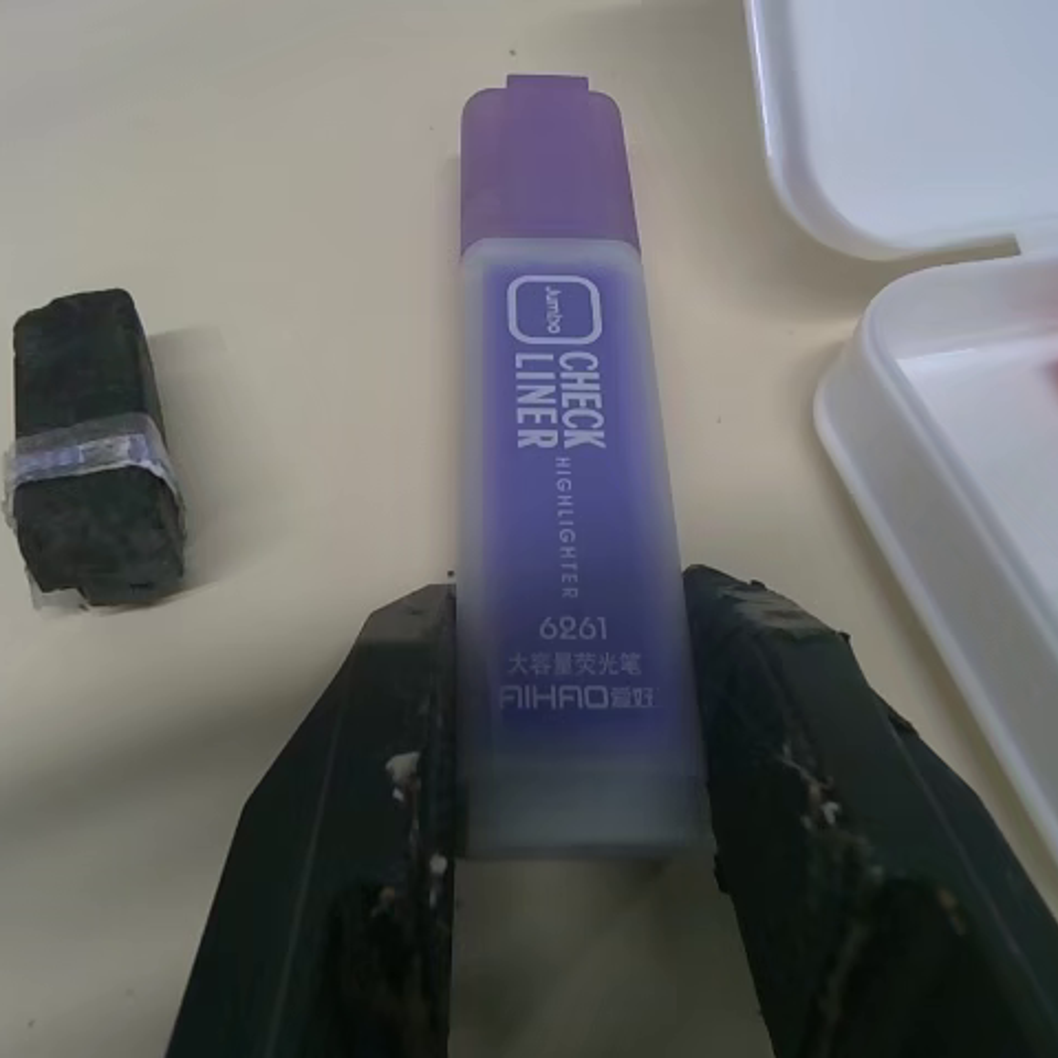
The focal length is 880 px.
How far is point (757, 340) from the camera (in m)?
0.133
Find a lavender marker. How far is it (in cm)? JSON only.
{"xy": [580, 761], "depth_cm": 8.3}
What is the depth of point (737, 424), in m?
0.125
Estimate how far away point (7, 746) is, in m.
0.100
